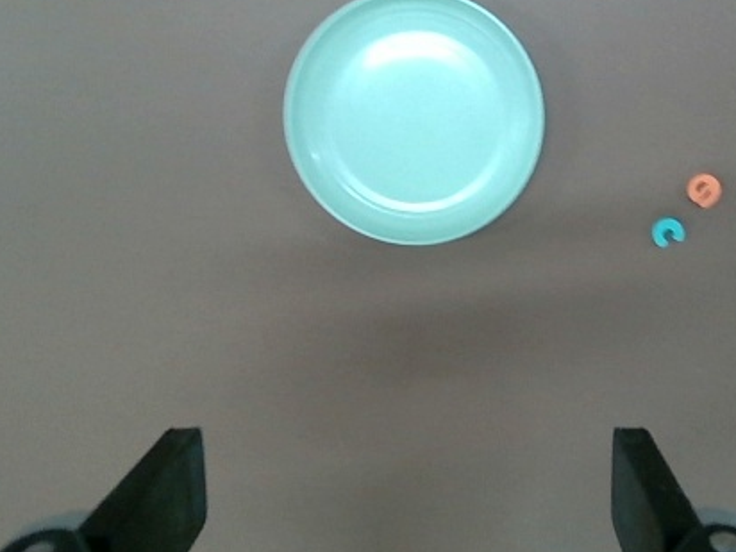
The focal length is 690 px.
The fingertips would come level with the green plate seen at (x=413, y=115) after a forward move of 39.2 cm.
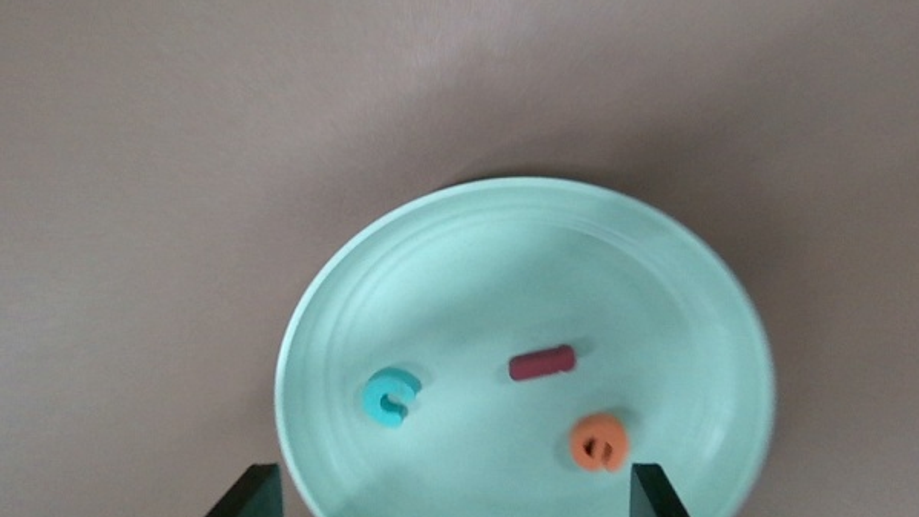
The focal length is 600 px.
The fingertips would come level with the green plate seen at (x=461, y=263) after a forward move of 7.8 cm.
